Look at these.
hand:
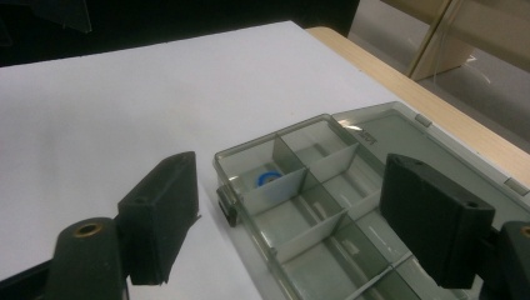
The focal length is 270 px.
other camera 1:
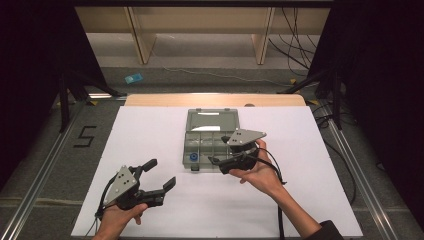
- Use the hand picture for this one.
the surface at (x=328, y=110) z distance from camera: 35.9 cm
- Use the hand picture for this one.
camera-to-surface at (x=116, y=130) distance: 30.2 cm
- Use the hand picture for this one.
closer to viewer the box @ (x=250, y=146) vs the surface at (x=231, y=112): The box @ (x=250, y=146)
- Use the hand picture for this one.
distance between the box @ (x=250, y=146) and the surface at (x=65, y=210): 16.9 cm
